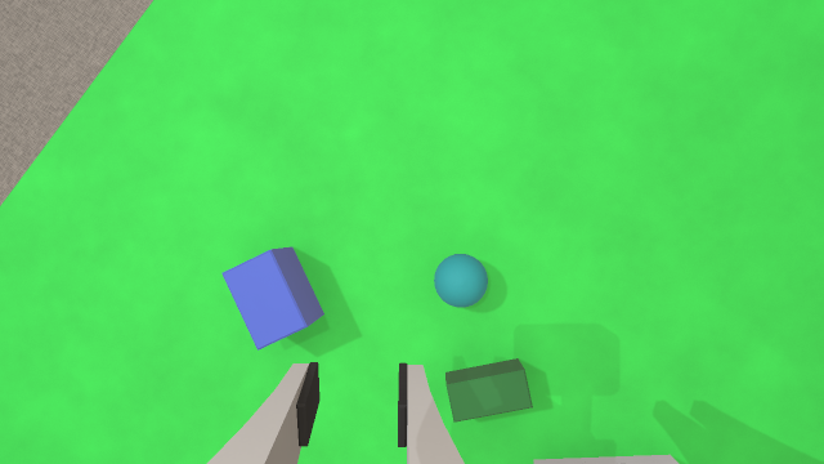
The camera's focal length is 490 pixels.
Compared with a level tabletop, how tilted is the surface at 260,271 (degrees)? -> 0
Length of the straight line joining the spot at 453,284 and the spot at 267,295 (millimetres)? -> 130
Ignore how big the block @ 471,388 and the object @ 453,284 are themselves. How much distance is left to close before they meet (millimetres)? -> 50
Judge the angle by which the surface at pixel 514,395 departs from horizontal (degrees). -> 0
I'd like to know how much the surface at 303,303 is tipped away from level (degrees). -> 89
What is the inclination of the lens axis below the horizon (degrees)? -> 87
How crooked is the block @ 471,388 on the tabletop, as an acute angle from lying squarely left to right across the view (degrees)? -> 12
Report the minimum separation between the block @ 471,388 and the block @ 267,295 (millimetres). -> 106
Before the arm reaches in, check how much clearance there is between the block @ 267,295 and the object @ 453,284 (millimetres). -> 91
